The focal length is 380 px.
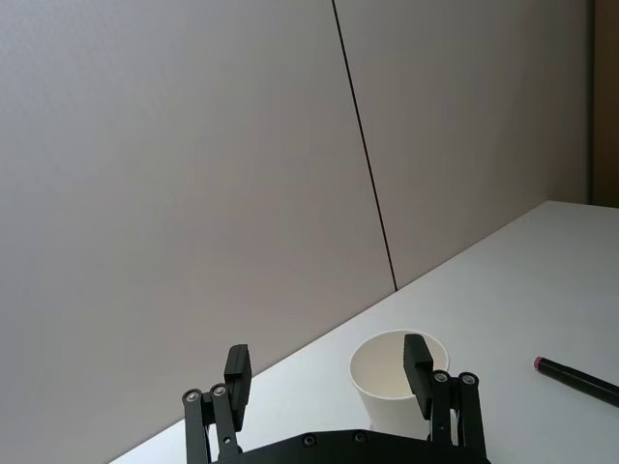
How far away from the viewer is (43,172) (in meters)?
0.370

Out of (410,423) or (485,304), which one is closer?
(410,423)

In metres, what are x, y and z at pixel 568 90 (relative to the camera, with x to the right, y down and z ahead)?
(0.511, -0.271, 0.749)

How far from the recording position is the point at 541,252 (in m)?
0.632

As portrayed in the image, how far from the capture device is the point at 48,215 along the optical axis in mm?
378

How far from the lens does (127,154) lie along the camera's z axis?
40.6 cm

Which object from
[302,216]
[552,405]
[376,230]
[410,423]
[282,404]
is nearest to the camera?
[410,423]

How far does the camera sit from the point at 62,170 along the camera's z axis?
378 millimetres

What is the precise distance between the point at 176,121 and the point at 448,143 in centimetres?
43.1

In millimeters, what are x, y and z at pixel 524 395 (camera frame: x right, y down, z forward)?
(223, 176, 393)

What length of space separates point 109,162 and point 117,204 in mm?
45

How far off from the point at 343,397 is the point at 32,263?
0.367 m

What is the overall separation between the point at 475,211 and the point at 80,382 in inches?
25.79

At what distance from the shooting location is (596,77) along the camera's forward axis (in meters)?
0.728

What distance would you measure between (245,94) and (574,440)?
48.6 cm

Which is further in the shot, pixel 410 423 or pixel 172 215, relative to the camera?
pixel 172 215

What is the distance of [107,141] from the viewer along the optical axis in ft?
1.293

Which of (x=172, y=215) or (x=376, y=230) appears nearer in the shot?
(x=172, y=215)

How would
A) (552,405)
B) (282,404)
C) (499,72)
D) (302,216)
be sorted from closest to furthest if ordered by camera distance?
1. (552,405)
2. (282,404)
3. (302,216)
4. (499,72)

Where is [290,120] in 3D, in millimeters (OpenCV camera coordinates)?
(-26, -137, 491)

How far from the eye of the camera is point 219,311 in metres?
0.492

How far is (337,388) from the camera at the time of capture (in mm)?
471

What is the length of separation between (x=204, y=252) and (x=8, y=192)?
202 millimetres
